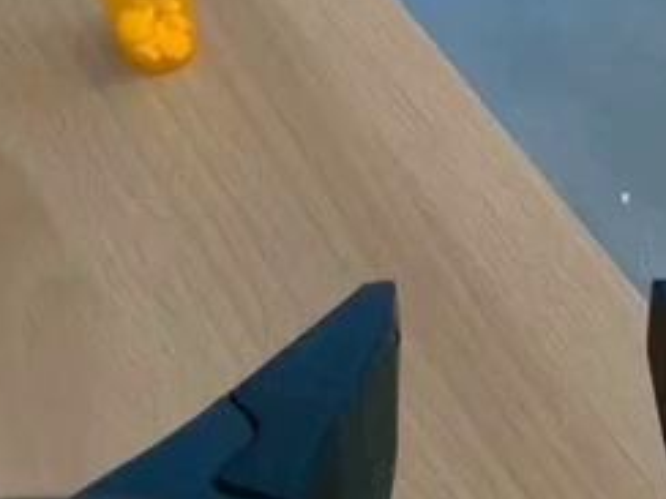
Q: How far apart are the surface at (181, 104) and the surface at (227, 238) in real space, point to point, in cm?
A: Estimated: 4.1 centimetres.
Q: Out of the surface at (206, 216) and the surface at (342, 350), which is closer in?
A: The nearer one is the surface at (342, 350).
Q: What depth would a depth sensor at the camera report for the surface at (181, 104), in cm?
A: Estimated at 24.6 centimetres.
Q: Distance of the surface at (429, 440) from the lens, in cm?
A: The surface at (429, 440) sits about 22.0 centimetres away.
Q: Guess how far the surface at (227, 238) is from the lens. (in cm)
A: That's 23.4 centimetres.
Q: Please tell me the depth of the surface at (80, 314) as seen from the camera. (in cm)
A: The surface at (80, 314) sits about 22.5 centimetres away.
Q: How far away from the viewer does the surface at (9, 263) sit, in cm?
A: I'd say 22.8 centimetres.
